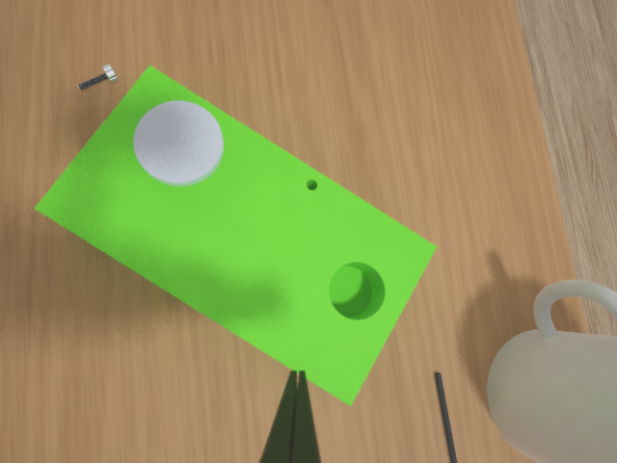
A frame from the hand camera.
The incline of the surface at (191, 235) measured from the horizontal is 0 degrees.
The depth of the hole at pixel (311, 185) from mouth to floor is 13 mm.
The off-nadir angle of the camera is 12 degrees.
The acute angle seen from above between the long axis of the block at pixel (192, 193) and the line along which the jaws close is 32 degrees.
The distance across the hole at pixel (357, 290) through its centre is 35 mm.
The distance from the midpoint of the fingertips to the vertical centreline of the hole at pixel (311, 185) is 103 mm.
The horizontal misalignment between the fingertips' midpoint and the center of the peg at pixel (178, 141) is 140 mm.
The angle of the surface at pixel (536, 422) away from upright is 0 degrees.
